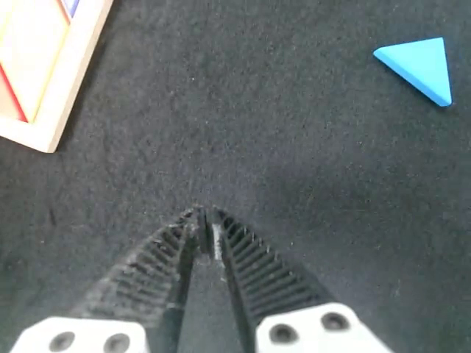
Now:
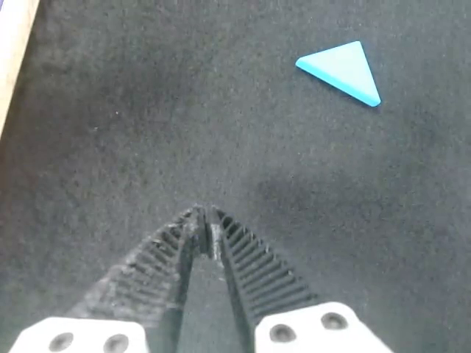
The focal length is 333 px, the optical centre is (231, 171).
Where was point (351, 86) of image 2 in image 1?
[425, 83]
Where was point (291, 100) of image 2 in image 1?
[363, 89]
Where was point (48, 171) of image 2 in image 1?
[124, 127]
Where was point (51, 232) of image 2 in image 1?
[121, 183]
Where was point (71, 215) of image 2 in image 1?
[140, 171]
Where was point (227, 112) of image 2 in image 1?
[297, 93]
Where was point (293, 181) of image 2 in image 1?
[350, 168]
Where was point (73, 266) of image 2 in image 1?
[138, 217]
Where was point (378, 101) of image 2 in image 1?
[449, 102]
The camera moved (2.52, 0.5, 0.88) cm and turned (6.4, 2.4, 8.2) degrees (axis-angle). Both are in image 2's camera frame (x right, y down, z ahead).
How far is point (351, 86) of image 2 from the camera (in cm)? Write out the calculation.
Same point in image 1: (425, 83)
Lens distortion: small
Without the rotation = (425, 83) rotated by (-6.4, -2.4, -8.2) degrees = (391, 99)
Disparity in x = 391 - 351 = 40 px
Pixels from centre = 391 - 231 = 160 px
Depth = (focal length · move right - pixels from centre · move ahead) / disparity = (333 · 2.52 - 160 · 0.88) / 40 = (839.16 - 140.8) / 40 = 698.36 / 40 = 17.5 cm
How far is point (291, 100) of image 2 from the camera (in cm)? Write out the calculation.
Same point in image 1: (363, 89)
Lens distortion: small
Without the rotation = (363, 89) rotated by (-6.4, -2.4, -8.2) degrees = (334, 112)
Disparity in x = 334 - 291 = 43 px
Pixels from centre = 334 - 231 = 103 px
Depth = (focal length · move right - pixels from centre · move ahead) / disparity = (333 · 2.52 - 103 · 0.88) / 43 = (839.16 - 90.64) / 43 = 748.52 / 43 = 17.4 cm
